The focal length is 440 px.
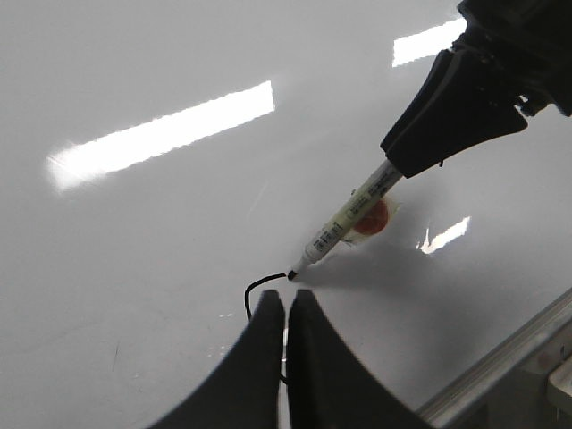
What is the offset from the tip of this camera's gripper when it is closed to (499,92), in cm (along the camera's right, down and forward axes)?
(10.7, -8.5, 10.7)

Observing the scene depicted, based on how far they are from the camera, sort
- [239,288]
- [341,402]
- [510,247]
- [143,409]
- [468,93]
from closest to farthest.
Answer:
[341,402]
[468,93]
[143,409]
[239,288]
[510,247]

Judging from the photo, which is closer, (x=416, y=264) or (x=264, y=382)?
(x=264, y=382)

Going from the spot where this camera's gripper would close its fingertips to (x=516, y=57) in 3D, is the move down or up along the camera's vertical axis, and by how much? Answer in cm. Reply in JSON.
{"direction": "up", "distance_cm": 9.9}

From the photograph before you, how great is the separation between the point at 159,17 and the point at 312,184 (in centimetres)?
18.4

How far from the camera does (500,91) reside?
22.3cm

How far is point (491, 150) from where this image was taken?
1.369ft

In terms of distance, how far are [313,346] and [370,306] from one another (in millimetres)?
248

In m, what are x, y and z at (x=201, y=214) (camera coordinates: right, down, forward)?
(-0.059, 0.013, 0.304)

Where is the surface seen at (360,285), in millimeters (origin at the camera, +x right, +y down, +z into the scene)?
(54, 65, 323)

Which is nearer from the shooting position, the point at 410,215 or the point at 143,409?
the point at 143,409

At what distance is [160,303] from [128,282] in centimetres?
2.3

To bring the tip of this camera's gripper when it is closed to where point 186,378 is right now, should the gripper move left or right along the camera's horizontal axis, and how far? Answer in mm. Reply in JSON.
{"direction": "left", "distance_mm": 59}

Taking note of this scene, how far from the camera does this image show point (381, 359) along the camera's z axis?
0.307 m

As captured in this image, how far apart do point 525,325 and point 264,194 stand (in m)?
0.234

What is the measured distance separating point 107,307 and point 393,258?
0.205 meters

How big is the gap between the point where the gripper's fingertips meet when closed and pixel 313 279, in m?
0.199

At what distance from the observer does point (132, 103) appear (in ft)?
1.053

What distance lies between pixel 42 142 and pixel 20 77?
0.053 meters

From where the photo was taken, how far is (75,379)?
24.4 cm

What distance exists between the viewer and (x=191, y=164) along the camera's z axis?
1.038 ft

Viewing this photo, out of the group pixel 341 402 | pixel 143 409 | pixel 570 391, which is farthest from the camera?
pixel 570 391

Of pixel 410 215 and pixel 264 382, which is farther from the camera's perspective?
pixel 410 215

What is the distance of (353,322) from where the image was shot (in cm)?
31.1

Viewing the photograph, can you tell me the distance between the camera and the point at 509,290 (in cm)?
36.4

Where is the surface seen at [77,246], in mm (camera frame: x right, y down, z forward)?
(-128, 30, 271)

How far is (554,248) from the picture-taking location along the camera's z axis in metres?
0.397
